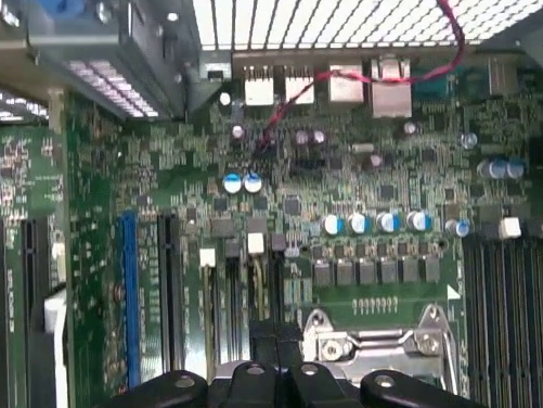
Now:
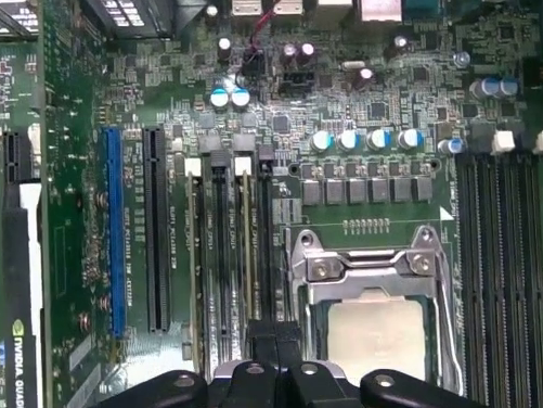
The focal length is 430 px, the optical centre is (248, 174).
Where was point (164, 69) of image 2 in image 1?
[177, 153]
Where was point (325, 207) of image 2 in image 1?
[335, 288]
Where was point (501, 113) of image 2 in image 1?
[507, 192]
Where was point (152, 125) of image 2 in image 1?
[166, 208]
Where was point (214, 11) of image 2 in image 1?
[227, 99]
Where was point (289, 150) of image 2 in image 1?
[300, 231]
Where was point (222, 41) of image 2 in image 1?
[235, 129]
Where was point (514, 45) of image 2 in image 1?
[520, 125]
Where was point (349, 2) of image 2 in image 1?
[360, 99]
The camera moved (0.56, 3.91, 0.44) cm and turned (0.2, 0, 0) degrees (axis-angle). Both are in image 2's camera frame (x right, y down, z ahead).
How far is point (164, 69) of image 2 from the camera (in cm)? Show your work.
In image 1: (177, 153)
Lens distortion: small
Without the rotation = (177, 153) rotated by (-0.2, 0, 0) degrees = (177, 155)
Disparity in y = 155 - 69 = 86 px
Pixels from centre = 155 - 174 = -19 px
Depth = (focal length × move down - pixels from centre × move ahead) / disparity = (430 × 3.91 - (-19) × 0.44) / 86 = (1681.3 - (-8.36)) / 86 = 1689.66 / 86 = 19.6 cm
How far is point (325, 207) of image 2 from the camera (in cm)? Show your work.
In image 1: (335, 288)
Lens distortion: small
Without the rotation = (335, 288) rotated by (-0.2, 0, 0) degrees = (335, 290)
Disparity in y = 290 - 207 = 83 px
Pixels from centre = 290 - 174 = 116 px
Depth = (focal length × move down - pixels from centre × move ahead) / disparity = (430 × 3.91 - 116 × 0.44) / 83 = (1681.3 - 51.04) / 83 = 1630.26 / 83 = 19.6 cm
